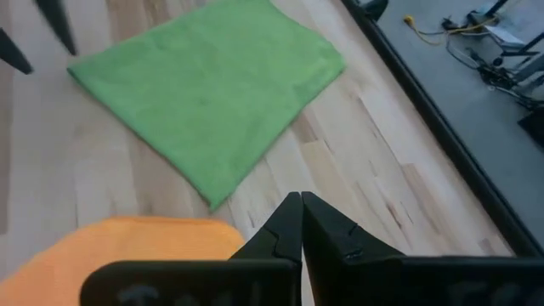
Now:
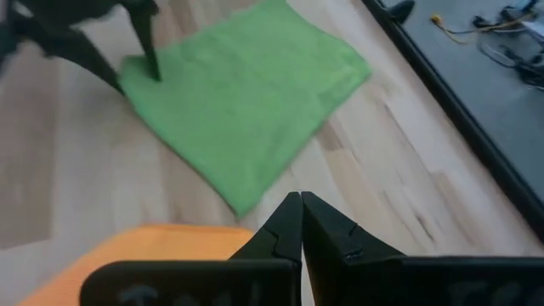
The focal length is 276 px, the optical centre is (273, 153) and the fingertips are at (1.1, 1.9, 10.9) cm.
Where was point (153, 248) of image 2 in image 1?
[122, 242]
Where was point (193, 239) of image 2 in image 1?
[165, 231]
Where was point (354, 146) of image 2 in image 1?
[327, 138]
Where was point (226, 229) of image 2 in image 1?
[199, 220]
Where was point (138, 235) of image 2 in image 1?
[105, 228]
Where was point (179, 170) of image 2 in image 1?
[150, 161]
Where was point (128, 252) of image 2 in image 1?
[97, 247]
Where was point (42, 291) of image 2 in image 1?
out of view
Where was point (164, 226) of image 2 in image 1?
[134, 219]
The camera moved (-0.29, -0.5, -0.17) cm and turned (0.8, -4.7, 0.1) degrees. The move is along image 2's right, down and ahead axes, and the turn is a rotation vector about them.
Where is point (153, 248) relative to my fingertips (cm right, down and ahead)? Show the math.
Match in image 1: (122, 242)
Lens distortion: small
Corrected for the turn = (122, 242) rotated by (-0.8, 4.7, -0.1) degrees = (150, 243)
Shift in y = 243 - 248 = -5 px, too small to triangulate
Estimated depth ≈ 21.8 cm
Right of the camera = (x - centre x) · depth / focal length = (153 - 273) · 21.8 / 276 = -9.5 cm
Down from the camera = (y - centre y) · depth / focal length = (248 - 153) · 21.8 / 276 = 7.5 cm
Offset = (right, down, depth) - fingertips = (-9.5, 7.5, 21.8) - (1.1, 1.9, 10.9) = (-10.6, 5.6, 10.9) cm
Would the fingertips close on that exact spot? no
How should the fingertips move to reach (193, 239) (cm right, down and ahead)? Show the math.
Match in image 1: (165, 231)
Lens distortion: small
Corrected for the turn = (165, 231) rotated by (-0.8, 4.7, -0.1) degrees = (190, 233)
Shift in y = 233 - 239 = -6 px, too small to triangulate
Estimated depth ≈ 23.0 cm
Right of the camera = (x - centre x) · depth / focal length = (193 - 273) · 23.0 / 276 = -6.7 cm
Down from the camera = (y - centre y) · depth / focal length = (239 - 153) · 23.0 / 276 = 7.2 cm
Offset = (right, down, depth) - fingertips = (-6.7, 7.2, 23.0) - (1.1, 1.9, 10.9) = (-7.8, 5.3, 12.1) cm
Would the fingertips close on that exact spot? no
